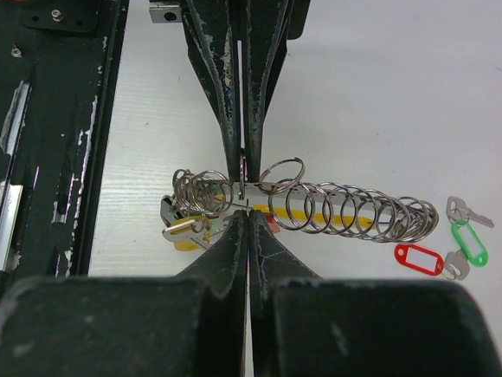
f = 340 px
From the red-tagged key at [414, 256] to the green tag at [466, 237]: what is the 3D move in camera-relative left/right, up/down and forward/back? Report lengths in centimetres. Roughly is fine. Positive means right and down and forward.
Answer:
(+6, -2, +1)
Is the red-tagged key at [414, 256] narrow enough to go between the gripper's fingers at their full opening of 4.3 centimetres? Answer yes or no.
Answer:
yes
